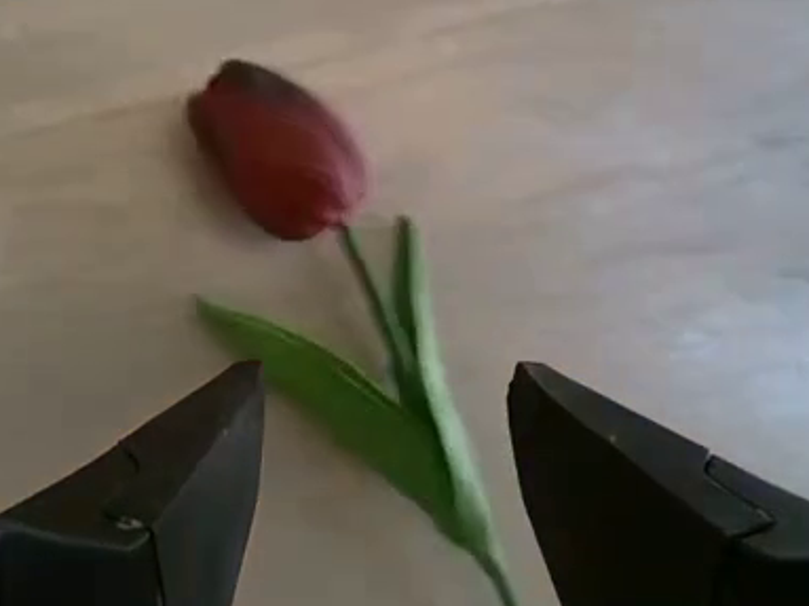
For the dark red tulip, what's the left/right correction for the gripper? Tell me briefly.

It's 0.017 meters to the left.

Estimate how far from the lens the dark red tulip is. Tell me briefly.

The depth is 0.168 meters.

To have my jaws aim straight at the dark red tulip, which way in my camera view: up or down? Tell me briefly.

Up.

